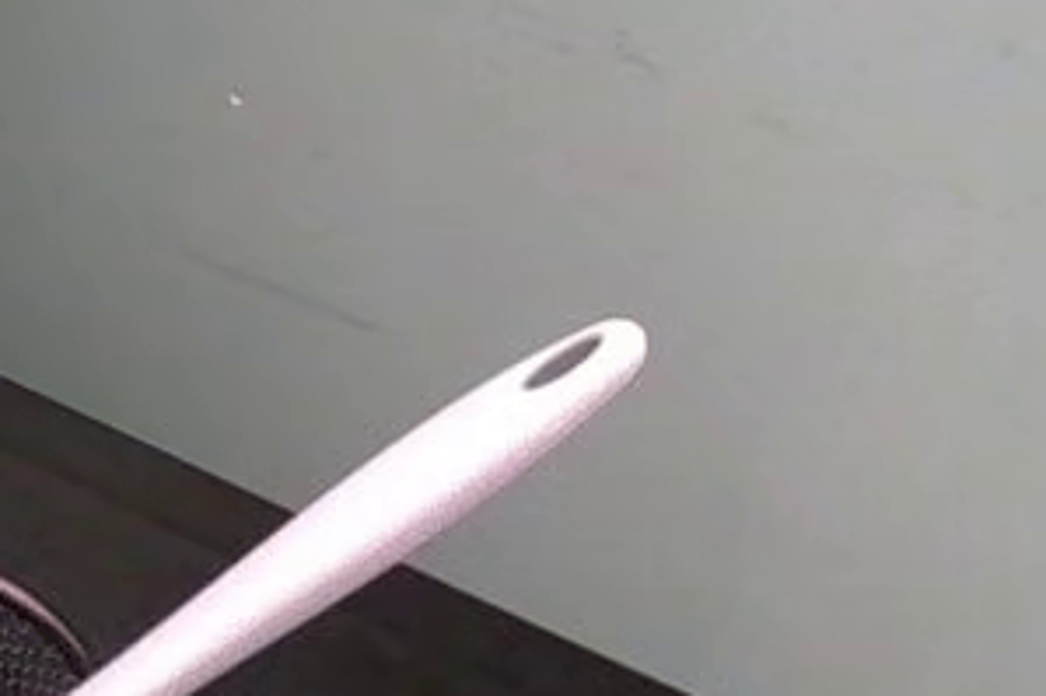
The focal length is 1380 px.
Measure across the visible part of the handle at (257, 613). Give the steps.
Actual size: about 1.2 cm
Edge pixels: (228, 570), (275, 639)
Size in pixels = sqrt((275 - 228)^2 + (639 - 570)^2) = 83 px
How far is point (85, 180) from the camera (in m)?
0.78
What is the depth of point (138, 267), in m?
0.79
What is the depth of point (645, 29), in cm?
66.2
